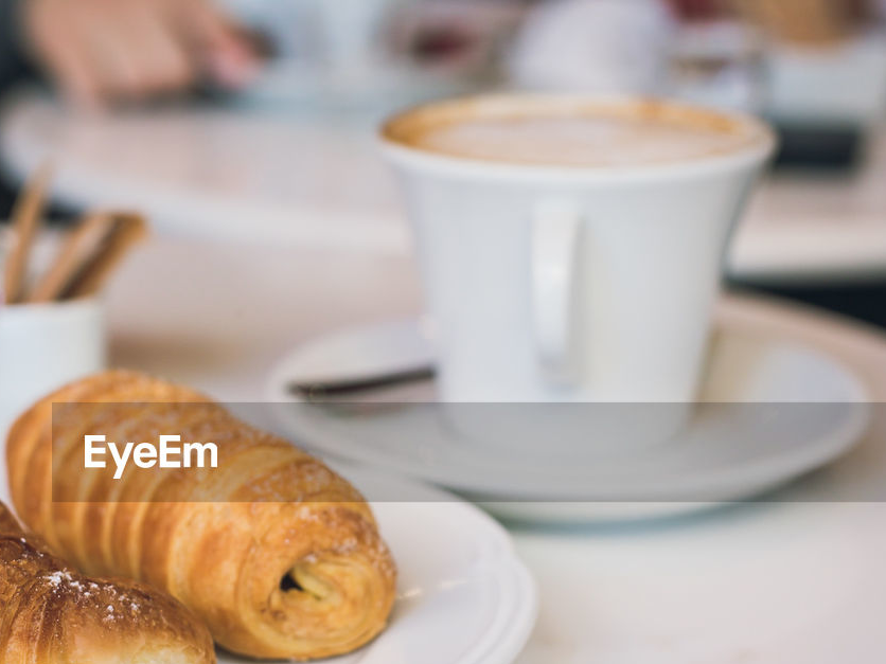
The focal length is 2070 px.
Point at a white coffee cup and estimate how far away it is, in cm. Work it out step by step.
Pixel: (571, 250)
Endpoints: (526, 445), (607, 97)
Apparent size = sqrt((607 - 526)^2 + (445 - 97)^2) = 357 px
Physical size: about 9.6 cm
Depth = focal length * physical size / apparent size = 2070 * 9.6 / 357 = 55.7 cm
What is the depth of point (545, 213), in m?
0.54
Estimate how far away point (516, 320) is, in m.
0.56
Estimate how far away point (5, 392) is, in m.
0.61
